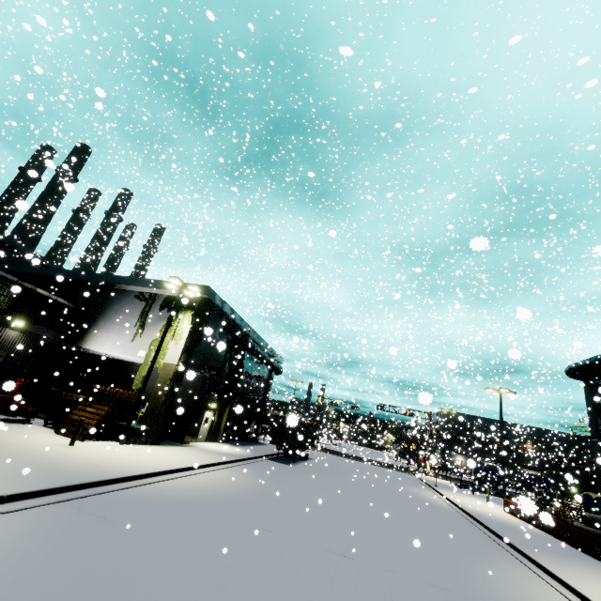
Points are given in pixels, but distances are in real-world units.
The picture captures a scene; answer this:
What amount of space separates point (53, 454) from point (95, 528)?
6330mm

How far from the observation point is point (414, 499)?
73.6ft

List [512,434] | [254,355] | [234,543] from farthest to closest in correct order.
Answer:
[512,434]
[254,355]
[234,543]

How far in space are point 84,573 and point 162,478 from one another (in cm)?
762

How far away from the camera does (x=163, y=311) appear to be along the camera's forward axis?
73.7 feet

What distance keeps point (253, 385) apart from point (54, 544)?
29.0m

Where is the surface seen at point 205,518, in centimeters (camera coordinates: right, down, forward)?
(-298, 682, 939)

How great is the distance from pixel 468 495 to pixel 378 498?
17796mm

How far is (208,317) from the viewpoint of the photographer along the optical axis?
2366 cm

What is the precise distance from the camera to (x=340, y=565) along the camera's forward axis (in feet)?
27.1

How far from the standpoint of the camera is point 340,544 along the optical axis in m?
9.86

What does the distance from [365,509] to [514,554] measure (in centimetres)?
642

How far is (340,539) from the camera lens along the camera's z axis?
10.3 metres

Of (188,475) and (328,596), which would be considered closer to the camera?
(328,596)

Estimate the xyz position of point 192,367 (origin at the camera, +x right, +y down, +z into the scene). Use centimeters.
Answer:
(-778, 486, 2175)

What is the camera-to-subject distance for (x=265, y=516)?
431 inches

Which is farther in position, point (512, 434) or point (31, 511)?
point (512, 434)

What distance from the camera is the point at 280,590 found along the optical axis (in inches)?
251

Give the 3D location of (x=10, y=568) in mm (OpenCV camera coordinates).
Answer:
(-4990, 4618, 5176)

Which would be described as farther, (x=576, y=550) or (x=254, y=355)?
(x=254, y=355)

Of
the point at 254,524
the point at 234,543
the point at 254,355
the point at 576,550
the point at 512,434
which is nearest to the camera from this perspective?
the point at 234,543

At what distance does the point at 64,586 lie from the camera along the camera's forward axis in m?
5.04

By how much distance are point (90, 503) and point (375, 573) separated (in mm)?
8237
